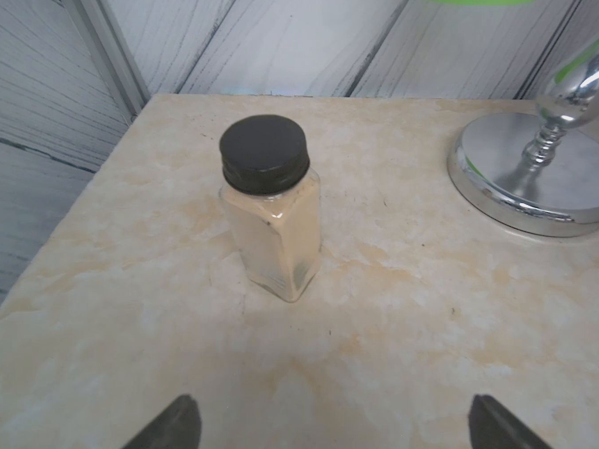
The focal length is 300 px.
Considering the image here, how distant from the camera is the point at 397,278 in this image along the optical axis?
210mm

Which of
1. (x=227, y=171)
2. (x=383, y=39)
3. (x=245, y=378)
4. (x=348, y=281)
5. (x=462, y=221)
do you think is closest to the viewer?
(x=227, y=171)

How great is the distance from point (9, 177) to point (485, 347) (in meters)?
0.398

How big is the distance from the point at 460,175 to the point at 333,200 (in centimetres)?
12.0

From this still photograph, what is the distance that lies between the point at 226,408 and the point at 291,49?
1.130 ft

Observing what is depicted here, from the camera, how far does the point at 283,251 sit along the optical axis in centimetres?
16.0

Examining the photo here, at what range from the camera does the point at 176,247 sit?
239 millimetres

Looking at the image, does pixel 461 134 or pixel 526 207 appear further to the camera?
pixel 461 134

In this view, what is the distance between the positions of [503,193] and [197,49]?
0.343 metres

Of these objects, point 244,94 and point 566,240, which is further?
point 244,94

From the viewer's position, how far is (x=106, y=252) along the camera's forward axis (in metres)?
0.240

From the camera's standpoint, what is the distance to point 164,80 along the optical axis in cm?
37.3

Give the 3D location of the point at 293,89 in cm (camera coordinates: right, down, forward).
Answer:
(-0.5, -15.8, 38.4)

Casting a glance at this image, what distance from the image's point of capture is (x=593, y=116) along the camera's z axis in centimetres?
20.7

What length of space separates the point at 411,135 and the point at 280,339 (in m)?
0.249

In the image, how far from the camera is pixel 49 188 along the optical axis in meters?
0.318

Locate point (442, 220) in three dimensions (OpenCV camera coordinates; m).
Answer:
(0.122, -0.003, 0.242)

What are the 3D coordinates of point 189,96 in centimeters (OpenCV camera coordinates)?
(-13.4, -14.8, 39.0)

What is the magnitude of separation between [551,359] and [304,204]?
0.577ft

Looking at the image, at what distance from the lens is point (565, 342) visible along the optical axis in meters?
0.173

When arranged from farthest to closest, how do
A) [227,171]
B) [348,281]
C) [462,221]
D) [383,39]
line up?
[383,39], [462,221], [348,281], [227,171]

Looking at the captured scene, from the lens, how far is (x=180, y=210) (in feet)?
0.867
